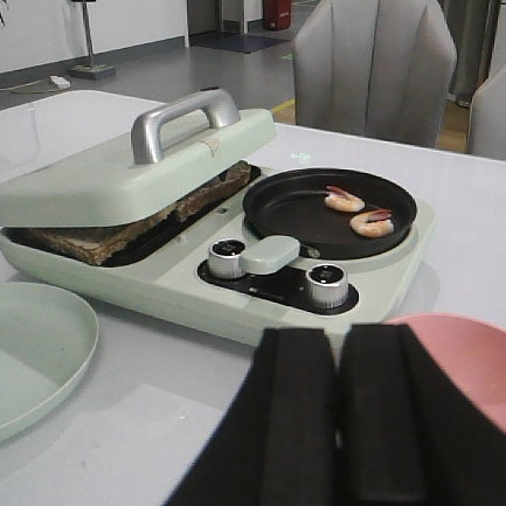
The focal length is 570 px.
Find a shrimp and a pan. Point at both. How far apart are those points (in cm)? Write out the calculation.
Shrimp: at (369, 224), depth ~ 53.5 cm
Pan: at (284, 205), depth ~ 58.3 cm
Gap in the image plane ~ 8.5 cm
Depth gap = 58.3 - 53.5 = 4.8 cm
Straight-line distance = sqrt(gap in the image plane**2 + depth gap**2) = sqrt(8.5**2 + 4.8**2) = 9.8 cm
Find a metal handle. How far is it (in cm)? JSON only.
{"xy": [216, 103], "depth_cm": 54.2}
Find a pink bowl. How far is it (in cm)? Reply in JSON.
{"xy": [492, 365], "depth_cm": 40.0}
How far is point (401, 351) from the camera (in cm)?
10.2
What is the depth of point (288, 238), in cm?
44.5
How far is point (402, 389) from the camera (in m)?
0.09
